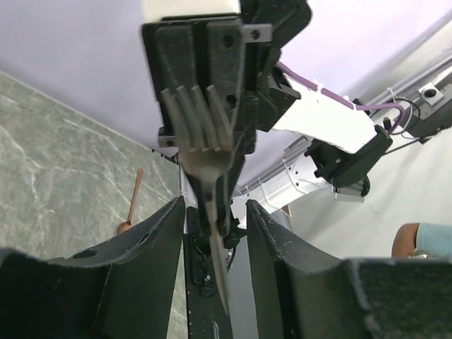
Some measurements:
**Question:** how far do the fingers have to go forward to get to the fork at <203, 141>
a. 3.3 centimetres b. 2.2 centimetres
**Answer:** a.

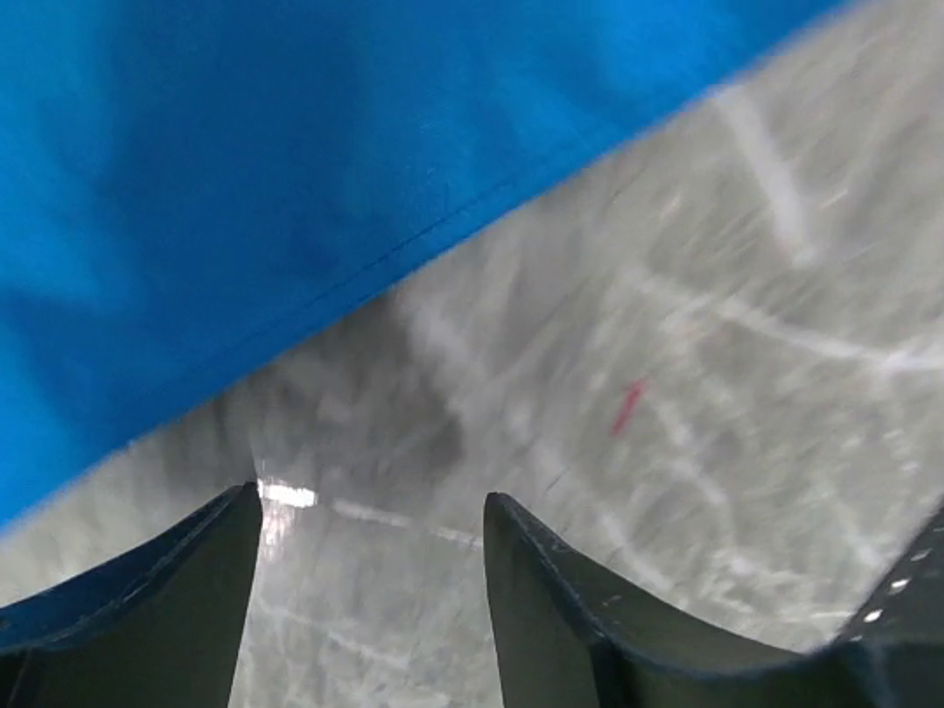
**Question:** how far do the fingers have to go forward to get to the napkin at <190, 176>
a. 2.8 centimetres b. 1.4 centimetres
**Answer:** a.

